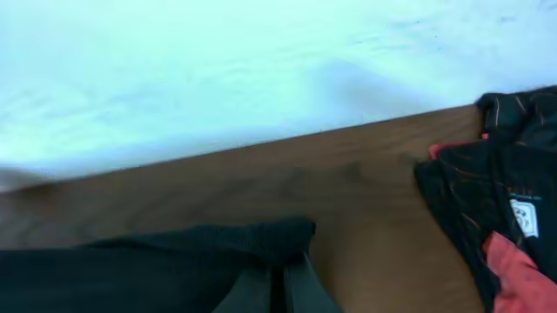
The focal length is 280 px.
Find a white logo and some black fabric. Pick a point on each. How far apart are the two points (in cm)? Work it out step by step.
White logo: at (523, 208), depth ≈ 27.8 cm
Black fabric: at (484, 173), depth ≈ 30.8 cm
Difference across the image ≈ 3.7 cm
Depth difference = 30.8 - 27.8 = 3.0 cm
Distance = sqrt(difference across the image^2 + depth difference^2) = sqrt(3.7^2 + 3.0^2) = 4.8 cm
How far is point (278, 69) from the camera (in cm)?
33.7
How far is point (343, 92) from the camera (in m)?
0.37
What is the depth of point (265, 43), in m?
0.31
